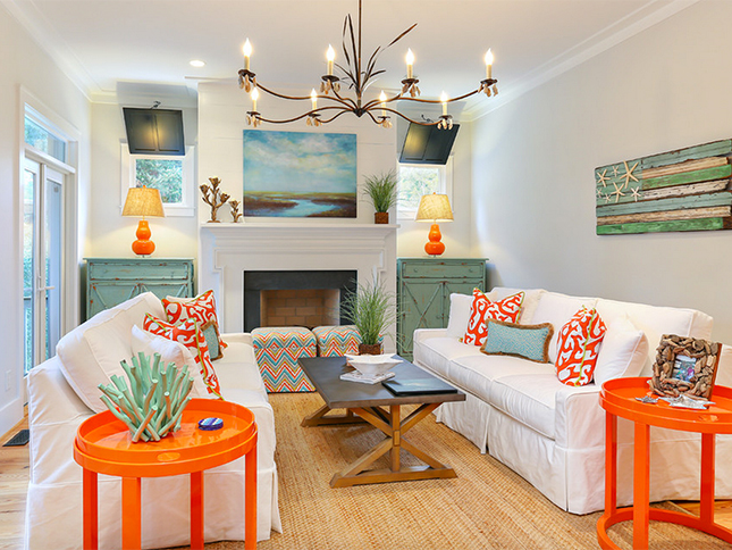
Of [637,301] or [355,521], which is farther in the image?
[637,301]

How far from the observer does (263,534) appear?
229 cm

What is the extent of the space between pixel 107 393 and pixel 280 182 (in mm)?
4138

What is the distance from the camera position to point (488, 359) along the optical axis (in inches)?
142

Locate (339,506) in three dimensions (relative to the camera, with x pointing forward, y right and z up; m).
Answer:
(2.60, -0.12, -1.05)

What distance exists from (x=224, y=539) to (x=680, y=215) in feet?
10.5

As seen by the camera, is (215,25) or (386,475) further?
(215,25)

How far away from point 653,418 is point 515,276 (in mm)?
3792

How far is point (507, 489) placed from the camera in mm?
2793

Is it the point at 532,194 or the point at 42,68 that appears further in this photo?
the point at 532,194

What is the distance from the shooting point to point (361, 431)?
3.67m

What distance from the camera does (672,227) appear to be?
11.9ft

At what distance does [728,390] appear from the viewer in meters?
2.27

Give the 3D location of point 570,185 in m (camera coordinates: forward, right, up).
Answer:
(4.81, 1.73, 0.75)

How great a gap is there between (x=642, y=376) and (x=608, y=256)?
176 centimetres

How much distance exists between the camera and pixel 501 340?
3725 millimetres

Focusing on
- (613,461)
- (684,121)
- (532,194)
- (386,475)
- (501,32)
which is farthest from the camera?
(532,194)

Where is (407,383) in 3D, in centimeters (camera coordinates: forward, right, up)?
(297, 22, -56)

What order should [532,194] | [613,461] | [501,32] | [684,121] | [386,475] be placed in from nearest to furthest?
[613,461] < [386,475] < [684,121] < [501,32] < [532,194]

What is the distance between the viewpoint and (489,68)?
2543 mm

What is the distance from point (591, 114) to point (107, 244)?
483cm

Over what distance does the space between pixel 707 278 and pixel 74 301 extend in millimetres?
5203

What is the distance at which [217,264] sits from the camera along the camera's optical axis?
549 centimetres
